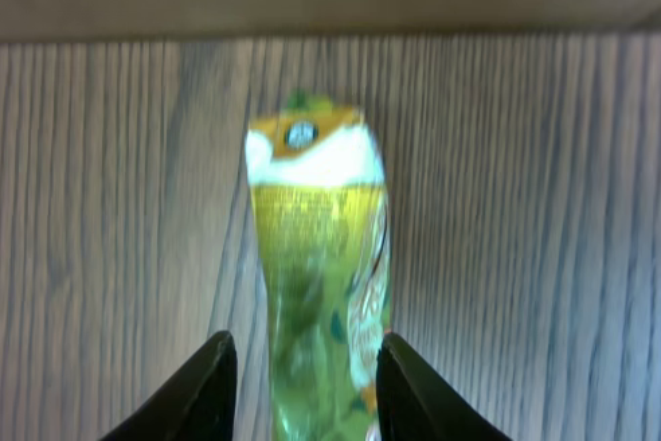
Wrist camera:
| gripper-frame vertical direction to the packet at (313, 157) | up |
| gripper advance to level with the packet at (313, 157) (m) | 0.047 |
